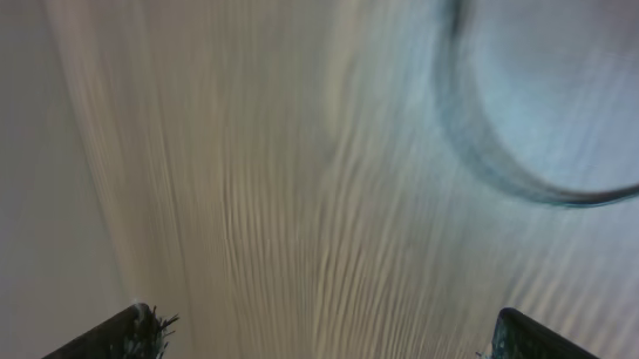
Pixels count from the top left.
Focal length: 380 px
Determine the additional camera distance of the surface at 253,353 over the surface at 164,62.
12.7cm
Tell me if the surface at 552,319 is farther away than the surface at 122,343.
yep
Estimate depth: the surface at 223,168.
39.8cm
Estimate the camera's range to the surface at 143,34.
38.4cm
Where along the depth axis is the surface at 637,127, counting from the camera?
20.2cm
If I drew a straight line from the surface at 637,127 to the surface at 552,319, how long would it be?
14.8cm
